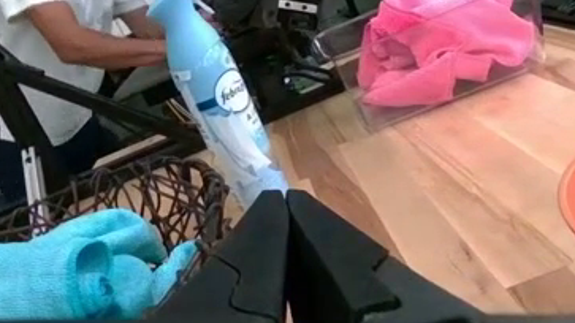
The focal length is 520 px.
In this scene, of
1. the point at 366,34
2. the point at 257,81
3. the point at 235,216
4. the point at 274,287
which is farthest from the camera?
the point at 257,81

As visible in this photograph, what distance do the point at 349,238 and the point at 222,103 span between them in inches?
15.81

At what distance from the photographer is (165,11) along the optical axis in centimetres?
44.7

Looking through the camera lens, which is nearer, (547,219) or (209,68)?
(547,219)

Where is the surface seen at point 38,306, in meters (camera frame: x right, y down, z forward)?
(-0.149, 0.087, 0.301)

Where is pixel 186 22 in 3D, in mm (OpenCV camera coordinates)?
(-92, -125, 451)

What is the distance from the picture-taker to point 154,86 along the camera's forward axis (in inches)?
44.01

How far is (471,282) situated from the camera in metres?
0.350

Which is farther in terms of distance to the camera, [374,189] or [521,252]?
[374,189]

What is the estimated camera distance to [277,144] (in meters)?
0.679

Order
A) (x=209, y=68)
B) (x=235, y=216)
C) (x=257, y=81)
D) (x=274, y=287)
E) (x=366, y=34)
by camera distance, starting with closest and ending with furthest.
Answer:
(x=274, y=287) → (x=209, y=68) → (x=235, y=216) → (x=366, y=34) → (x=257, y=81)

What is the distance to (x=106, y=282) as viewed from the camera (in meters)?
0.327

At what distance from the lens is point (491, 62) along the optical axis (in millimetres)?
585

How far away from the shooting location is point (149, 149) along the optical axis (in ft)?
2.765

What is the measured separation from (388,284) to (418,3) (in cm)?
59.3

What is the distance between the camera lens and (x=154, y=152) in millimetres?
818

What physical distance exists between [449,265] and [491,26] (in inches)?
12.62

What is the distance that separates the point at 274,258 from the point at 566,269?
0.310 m

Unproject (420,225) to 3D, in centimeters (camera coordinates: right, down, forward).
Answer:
(10.3, 4.9, 42.1)

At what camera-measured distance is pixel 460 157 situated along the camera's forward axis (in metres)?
0.487

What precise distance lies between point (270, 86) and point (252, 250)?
26.92 inches

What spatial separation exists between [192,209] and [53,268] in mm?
131

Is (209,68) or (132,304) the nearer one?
(132,304)
